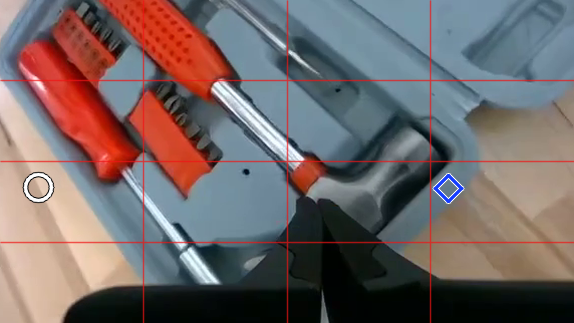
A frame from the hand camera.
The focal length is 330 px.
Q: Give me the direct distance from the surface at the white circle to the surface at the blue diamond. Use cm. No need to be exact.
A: 21
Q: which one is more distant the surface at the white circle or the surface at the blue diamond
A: surface at the white circle
